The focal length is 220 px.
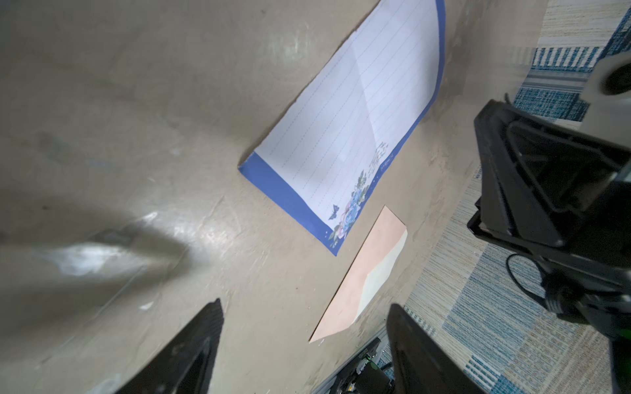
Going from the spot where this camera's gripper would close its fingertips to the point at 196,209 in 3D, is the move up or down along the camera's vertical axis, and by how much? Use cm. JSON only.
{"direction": "up", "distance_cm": 4.3}

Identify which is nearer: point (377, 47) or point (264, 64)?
point (264, 64)

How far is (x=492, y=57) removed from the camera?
297mm

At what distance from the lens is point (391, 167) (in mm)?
210

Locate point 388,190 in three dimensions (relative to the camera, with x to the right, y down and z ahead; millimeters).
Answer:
(88, 0, 226)

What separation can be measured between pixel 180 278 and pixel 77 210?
48 millimetres

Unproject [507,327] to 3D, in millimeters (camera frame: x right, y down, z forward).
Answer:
(527, 330, 568)

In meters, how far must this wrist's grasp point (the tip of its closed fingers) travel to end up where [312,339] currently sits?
0.18

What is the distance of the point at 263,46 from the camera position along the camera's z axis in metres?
0.09

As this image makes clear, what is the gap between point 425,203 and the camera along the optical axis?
13.89 inches

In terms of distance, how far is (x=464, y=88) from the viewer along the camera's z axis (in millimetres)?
267

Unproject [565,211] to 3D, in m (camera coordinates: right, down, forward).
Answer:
(0.146, 0.011, 0.122)

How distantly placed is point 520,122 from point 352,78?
0.336 ft

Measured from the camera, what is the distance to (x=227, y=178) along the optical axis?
9.7cm

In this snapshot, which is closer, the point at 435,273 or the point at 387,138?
the point at 387,138

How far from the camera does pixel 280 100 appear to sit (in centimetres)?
10.0

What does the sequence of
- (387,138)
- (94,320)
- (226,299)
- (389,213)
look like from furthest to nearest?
(389,213) → (387,138) → (226,299) → (94,320)

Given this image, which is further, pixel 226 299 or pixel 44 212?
pixel 226 299

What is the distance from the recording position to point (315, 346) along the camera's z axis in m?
0.26

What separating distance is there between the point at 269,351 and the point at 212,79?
0.646 ft

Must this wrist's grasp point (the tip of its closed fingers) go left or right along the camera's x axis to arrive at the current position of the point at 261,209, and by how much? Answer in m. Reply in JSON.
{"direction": "left", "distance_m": 0.021}

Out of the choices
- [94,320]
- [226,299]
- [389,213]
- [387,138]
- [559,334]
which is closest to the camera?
[94,320]

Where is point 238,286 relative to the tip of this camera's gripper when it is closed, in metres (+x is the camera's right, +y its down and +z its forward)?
(-0.037, 0.001, 0.034)

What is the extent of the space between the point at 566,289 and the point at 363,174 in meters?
0.15

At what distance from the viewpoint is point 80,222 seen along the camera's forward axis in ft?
0.22

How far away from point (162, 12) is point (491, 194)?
19.2 centimetres

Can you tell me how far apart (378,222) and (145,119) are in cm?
22.2
